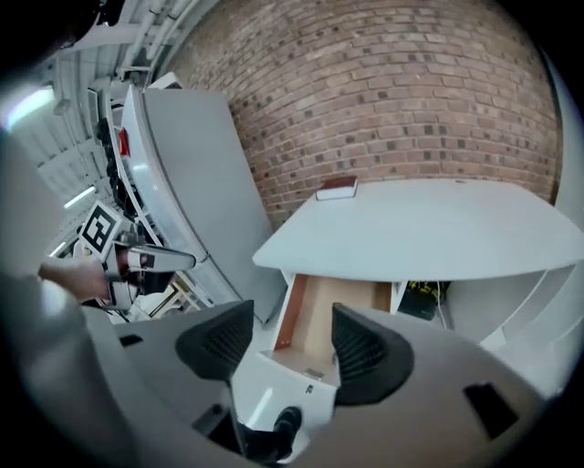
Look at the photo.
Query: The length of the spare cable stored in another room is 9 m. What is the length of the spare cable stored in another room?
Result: 9 m
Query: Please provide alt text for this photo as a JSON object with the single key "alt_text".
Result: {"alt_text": "A wide-angle view from a gripper facing a white desk with an open drawer, set against a brick wall."}
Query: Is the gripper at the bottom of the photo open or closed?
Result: Open
Query: The spot at <346, 208> and the spot at <262, 302>: how much farther off is the second one in centimetres?
Result: 45.1
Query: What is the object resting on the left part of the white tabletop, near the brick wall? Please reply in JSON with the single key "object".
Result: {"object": "a book-like item with a dark reddish-brown top"}
